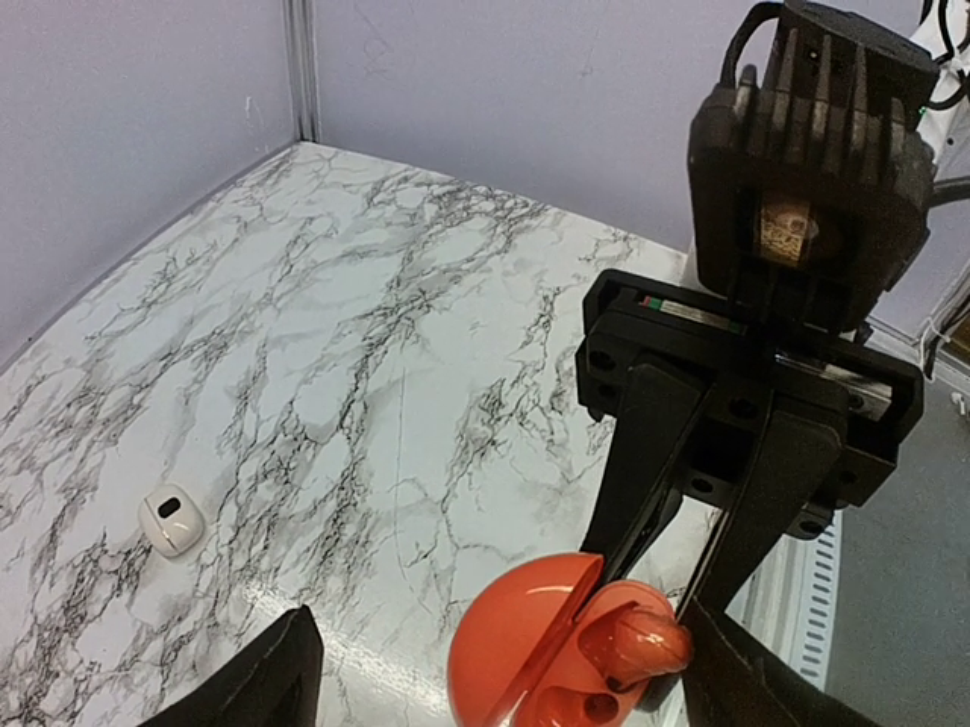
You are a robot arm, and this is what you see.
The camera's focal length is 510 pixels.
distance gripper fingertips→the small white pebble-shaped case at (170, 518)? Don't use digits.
Thirty-two centimetres

